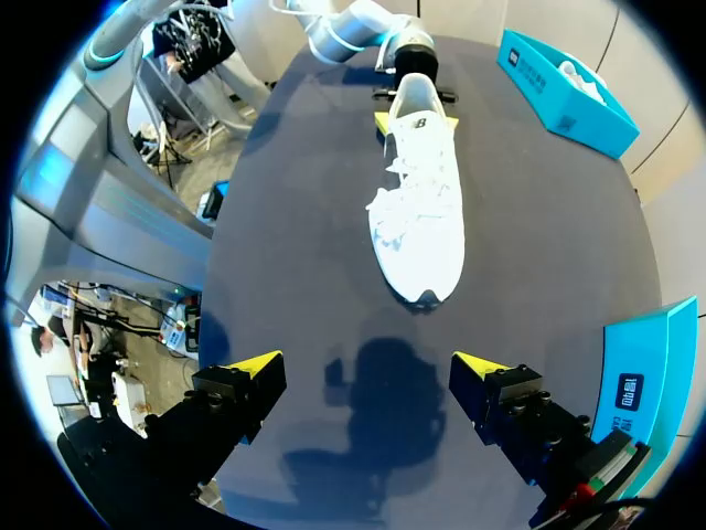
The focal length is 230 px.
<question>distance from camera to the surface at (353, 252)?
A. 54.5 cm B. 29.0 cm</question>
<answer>B.</answer>
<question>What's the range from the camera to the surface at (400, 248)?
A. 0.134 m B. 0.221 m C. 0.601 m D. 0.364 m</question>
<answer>B.</answer>
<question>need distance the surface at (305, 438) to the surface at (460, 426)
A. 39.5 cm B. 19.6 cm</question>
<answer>B.</answer>
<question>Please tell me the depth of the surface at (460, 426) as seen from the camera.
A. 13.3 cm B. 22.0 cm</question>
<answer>B.</answer>
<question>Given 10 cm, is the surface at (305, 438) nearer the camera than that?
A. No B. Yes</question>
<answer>A.</answer>
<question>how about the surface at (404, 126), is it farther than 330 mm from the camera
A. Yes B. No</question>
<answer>B.</answer>
